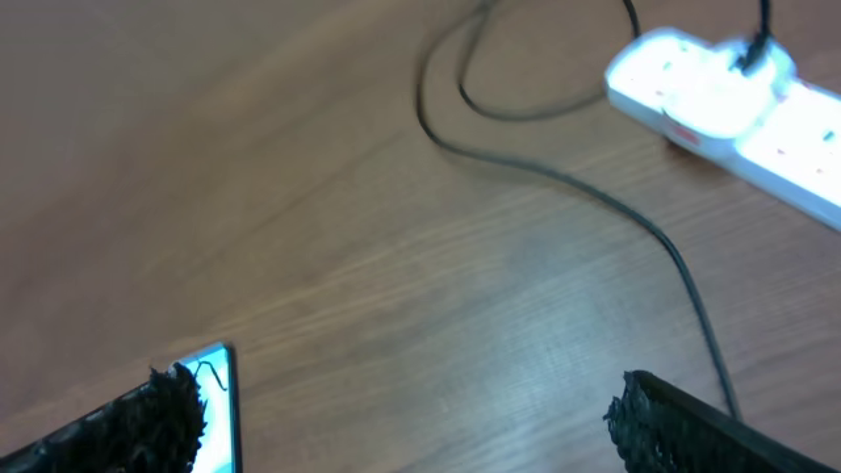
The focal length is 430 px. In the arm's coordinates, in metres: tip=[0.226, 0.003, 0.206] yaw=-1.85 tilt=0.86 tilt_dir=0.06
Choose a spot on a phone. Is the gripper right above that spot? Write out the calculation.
Phone: at (212, 363)
Going straight down, the gripper lands at: (536, 396)
Error right in the image ≈ -0.293 m
Error up in the image ≈ 0.027 m
Image right, in the arm's axes = (cos(yaw), sin(yaw)) = (cos(-1.85), sin(-1.85)) = (-0.276, -0.961)
Image up, in the arm's axes = (-sin(yaw), cos(yaw)) = (0.961, -0.276)
Move = error right · image right + error up · image up = -0.293 · (-0.276, -0.961) + 0.027 · (0.961, -0.276) = (0.107, 0.274) m
Goal = tip + move = (0.226, 0.003) + (0.107, 0.274) = (0.333, 0.277) m
Distance to move = √(0.107² + 0.274²) = 0.294 m
Lined up (within 0.02 m)? 0.294 ≥ 0.02, so no
